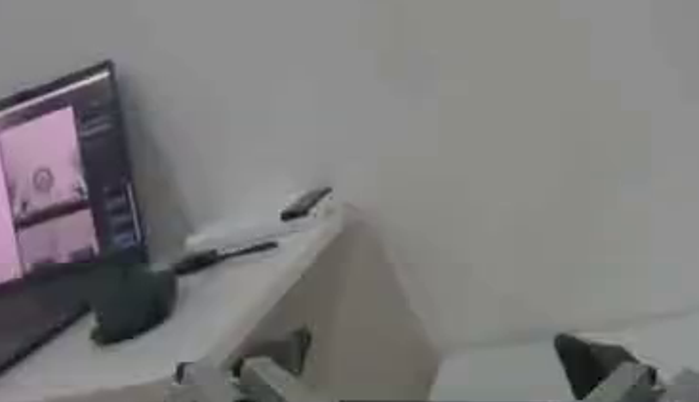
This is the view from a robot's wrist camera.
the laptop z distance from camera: 0.86 meters.
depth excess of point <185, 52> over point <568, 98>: 0.14 meters.
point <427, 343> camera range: 0.76 meters.
